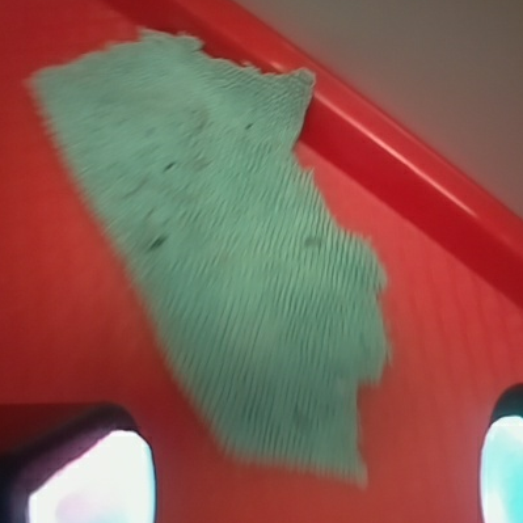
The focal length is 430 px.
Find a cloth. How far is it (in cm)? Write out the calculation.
Position in the image: (230, 269)
Edges: (147, 31), (351, 480)
Apparent size = √((351 - 147)² + (480 - 31)²) = 493 px
Actual size ≈ 16.8 cm
Depth = focal length · actual size / apparent size = 430 · 16.8 / 493 = 14.7 cm
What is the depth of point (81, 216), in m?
0.136
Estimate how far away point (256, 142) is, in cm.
14.6
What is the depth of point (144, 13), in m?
0.145
